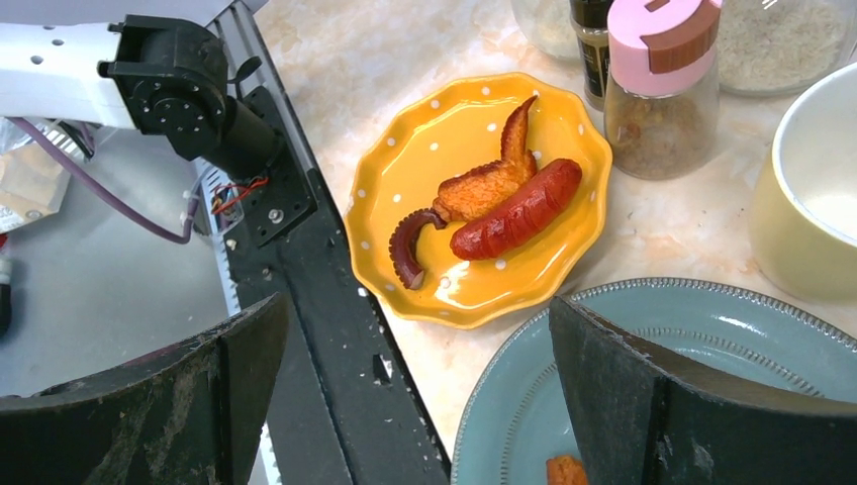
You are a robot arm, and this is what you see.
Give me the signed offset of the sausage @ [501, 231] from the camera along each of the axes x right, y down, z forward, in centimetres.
(4.5, -0.8, 27.2)
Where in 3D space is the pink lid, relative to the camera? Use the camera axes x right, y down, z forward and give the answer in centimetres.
(10.3, -9.5, 19.1)
